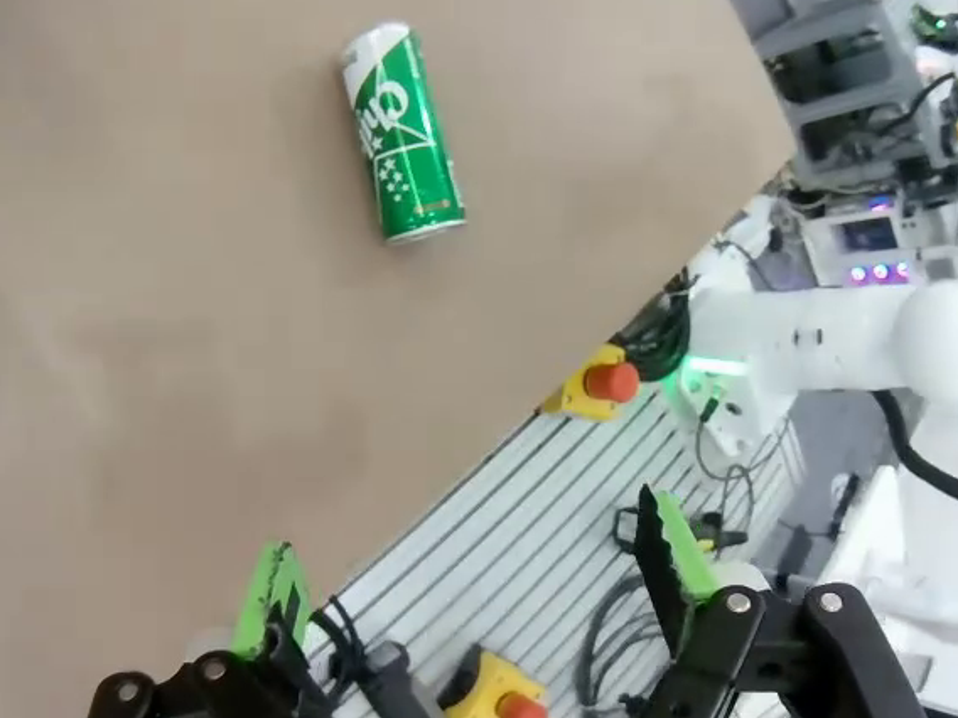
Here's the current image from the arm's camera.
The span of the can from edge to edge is 0.049 m.
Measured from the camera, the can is 0.339 m away.
